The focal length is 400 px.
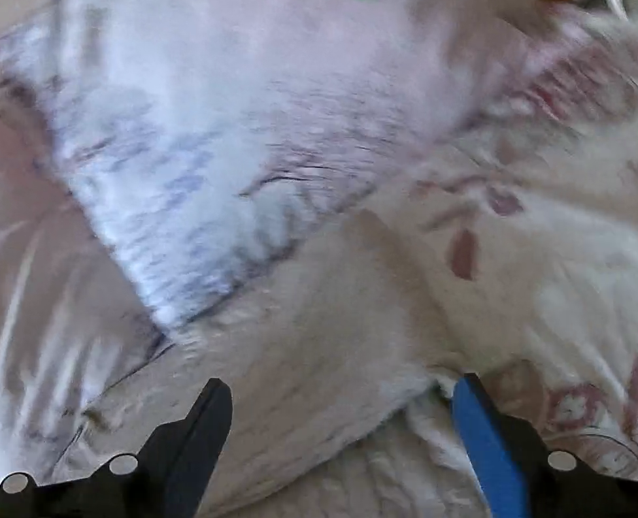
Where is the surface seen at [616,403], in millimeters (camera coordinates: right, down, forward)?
(107, 51, 110)

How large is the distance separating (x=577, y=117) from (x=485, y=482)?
24.6 centimetres

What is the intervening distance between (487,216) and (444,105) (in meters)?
0.103

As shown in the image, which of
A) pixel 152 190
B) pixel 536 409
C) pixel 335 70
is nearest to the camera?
pixel 536 409

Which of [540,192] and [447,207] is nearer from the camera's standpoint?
[540,192]

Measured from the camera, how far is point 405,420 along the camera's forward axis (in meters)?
0.164

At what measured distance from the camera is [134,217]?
31.4 cm

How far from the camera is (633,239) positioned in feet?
0.473

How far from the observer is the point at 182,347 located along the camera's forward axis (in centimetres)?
34.4

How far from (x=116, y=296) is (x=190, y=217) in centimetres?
13.3

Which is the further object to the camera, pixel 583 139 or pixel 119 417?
pixel 119 417

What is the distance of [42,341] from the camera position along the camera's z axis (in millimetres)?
336

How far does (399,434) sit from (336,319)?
0.278ft

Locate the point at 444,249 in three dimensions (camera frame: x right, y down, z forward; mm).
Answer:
(73, -6, 226)

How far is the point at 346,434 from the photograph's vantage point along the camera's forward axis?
0.179 metres

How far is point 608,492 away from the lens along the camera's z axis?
0.055 meters

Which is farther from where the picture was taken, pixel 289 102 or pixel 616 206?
pixel 289 102

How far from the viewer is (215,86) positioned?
0.899 ft

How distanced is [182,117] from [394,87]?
6.28 inches

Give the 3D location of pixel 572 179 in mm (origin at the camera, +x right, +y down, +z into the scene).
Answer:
(143, -47, 193)

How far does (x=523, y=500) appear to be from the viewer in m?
0.061

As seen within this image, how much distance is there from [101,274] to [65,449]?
242 millimetres

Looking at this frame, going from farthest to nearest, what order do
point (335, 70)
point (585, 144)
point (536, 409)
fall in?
point (335, 70) → point (585, 144) → point (536, 409)
